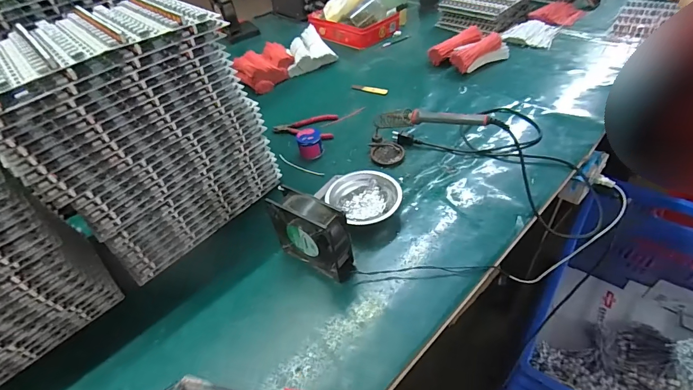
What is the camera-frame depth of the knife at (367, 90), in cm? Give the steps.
Edge pixels: (351, 86), (387, 93)
Physical size across the line of sight ≈ 9.6 cm
Apparent size = √((387 - 351)² + (93 - 86)²) = 37 px
Focal length ≈ 370 px
Depth = focal length × physical size / apparent size = 370 × 9.6 / 37 = 96.0 cm
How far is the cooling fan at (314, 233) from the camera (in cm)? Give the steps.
Edge pixels: (264, 200), (352, 249)
Physical size across the line of sight ≈ 15.0 cm
Apparent size = √((352 - 264)² + (249 - 200)²) = 101 px
Depth = focal length × physical size / apparent size = 370 × 15.0 / 101 = 55.0 cm
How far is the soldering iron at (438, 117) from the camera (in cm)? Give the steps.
Edge pixels: (374, 122), (497, 119)
Physical size across the line of sight ≈ 22.2 cm
Apparent size = √((497 - 374)² + (122 - 119)²) = 123 px
Depth = focal length × physical size / apparent size = 370 × 22.2 / 123 = 66.8 cm
